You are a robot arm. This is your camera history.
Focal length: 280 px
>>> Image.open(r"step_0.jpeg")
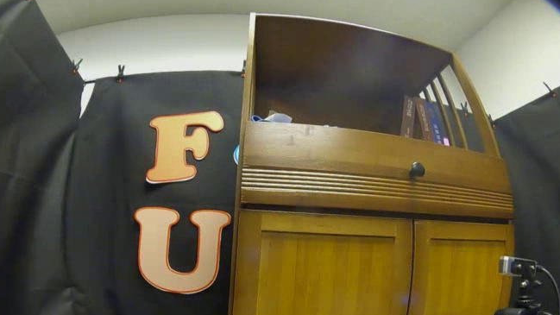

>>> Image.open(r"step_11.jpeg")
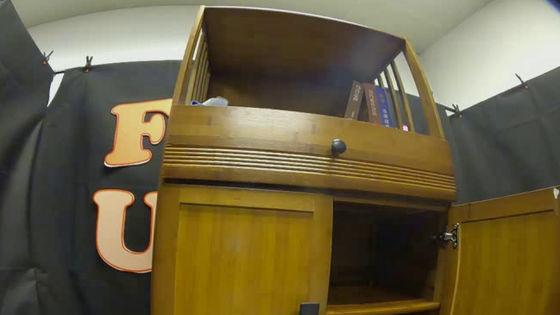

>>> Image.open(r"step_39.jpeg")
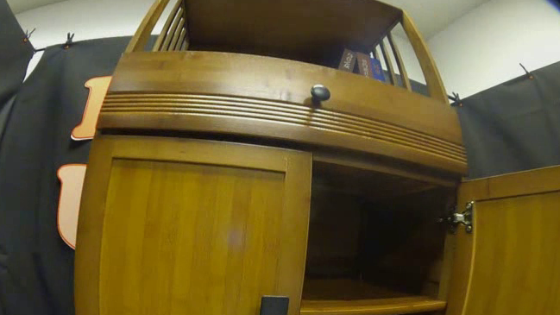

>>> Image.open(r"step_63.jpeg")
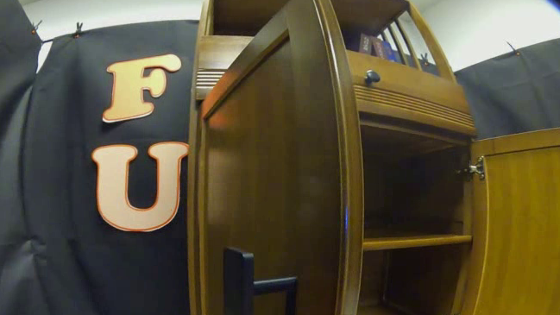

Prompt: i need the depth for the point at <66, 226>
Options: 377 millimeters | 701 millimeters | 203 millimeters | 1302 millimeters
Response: 701 millimeters

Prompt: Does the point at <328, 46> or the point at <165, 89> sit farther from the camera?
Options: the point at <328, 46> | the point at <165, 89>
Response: the point at <165, 89>

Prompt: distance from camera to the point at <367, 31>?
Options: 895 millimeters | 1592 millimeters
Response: 895 millimeters

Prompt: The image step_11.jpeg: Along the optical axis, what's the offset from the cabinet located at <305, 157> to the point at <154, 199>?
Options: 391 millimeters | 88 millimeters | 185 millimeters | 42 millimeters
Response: 391 millimeters

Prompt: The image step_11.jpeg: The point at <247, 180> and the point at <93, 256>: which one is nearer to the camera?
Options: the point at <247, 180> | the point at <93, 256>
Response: the point at <247, 180>

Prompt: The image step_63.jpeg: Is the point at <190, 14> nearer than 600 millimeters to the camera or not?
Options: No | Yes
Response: No

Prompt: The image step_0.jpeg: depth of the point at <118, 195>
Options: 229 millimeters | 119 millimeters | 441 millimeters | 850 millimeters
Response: 850 millimeters

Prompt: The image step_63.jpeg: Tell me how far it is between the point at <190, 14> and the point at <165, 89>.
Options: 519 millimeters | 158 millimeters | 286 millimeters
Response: 519 millimeters

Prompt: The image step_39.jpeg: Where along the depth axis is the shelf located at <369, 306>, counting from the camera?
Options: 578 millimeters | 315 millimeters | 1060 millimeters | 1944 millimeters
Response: 315 millimeters

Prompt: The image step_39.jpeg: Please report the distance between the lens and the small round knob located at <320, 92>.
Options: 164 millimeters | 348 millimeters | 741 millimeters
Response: 348 millimeters

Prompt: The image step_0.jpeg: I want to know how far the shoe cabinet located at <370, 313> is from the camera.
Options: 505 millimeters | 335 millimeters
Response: 335 millimeters

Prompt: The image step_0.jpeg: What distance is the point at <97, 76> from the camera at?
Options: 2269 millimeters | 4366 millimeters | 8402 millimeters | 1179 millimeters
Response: 1179 millimeters

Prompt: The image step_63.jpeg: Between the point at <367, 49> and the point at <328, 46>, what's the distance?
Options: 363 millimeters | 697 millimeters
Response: 697 millimeters

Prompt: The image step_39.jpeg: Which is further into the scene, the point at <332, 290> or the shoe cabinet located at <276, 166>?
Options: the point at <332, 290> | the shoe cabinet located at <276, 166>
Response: the point at <332, 290>

